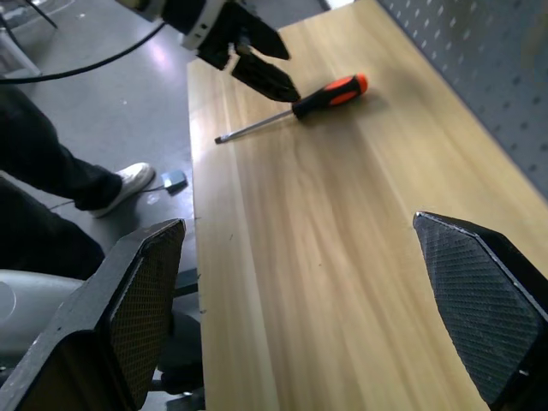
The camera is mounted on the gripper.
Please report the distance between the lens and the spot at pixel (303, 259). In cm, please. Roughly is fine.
Roughly 29cm
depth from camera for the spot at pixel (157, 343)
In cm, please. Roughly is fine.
Roughly 8cm
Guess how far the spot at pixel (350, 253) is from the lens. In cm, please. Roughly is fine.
Roughly 28cm
